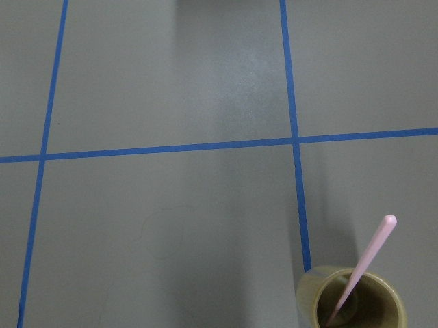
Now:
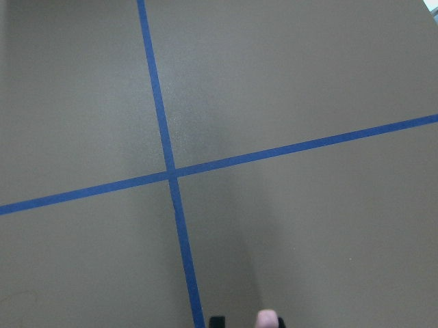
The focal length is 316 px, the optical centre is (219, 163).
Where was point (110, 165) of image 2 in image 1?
[249, 127]
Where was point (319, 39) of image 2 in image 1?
out of view
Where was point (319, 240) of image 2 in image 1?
[409, 209]
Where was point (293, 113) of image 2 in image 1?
[403, 104]
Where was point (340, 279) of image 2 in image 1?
[421, 240]
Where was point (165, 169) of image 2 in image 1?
[290, 136]
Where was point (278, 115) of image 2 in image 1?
[389, 104]
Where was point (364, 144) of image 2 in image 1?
out of view
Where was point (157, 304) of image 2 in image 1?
[276, 231]
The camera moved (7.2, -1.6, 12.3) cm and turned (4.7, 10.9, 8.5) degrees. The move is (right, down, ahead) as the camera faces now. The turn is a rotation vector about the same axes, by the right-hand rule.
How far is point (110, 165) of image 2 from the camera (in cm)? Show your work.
Same point in image 1: (249, 127)
Lens distortion: small
Without the rotation = (249, 127) rotated by (-4.7, -10.9, -8.5) degrees = (185, 153)
Shift in x = 185 - 110 = 75 px
Pixels from centre = 185 - 219 = -34 px
Depth = (focal length * move right - pixels from centre * move ahead) / shift = (316 * 7.2 - (-34) * 12.3) / 75 = (2275.2 - (-418.2)) / 75 = 2693.4 / 75 = 35.9 cm
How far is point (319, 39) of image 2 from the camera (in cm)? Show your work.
Same point in image 1: out of view, so can't triangulate
Estimated depth ~ 42.4 cm
